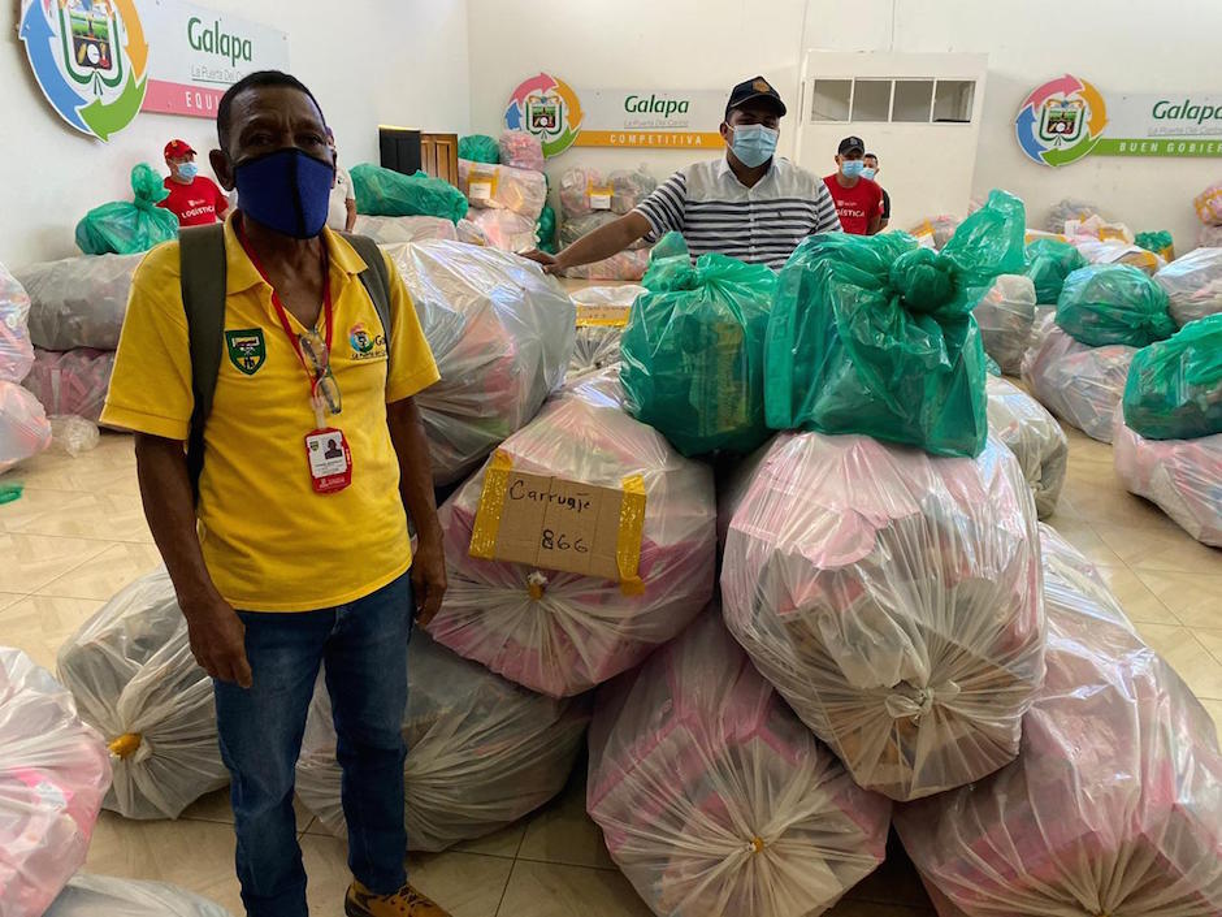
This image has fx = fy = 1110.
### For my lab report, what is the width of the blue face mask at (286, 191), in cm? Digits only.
15.6

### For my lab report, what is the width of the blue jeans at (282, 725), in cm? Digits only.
34.0

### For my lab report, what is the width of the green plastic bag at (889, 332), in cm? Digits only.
54.7

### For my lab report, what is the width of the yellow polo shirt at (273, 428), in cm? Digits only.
53.0

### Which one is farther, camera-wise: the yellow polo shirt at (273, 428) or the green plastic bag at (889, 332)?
green plastic bag

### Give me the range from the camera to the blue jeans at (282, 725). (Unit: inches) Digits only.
75.2

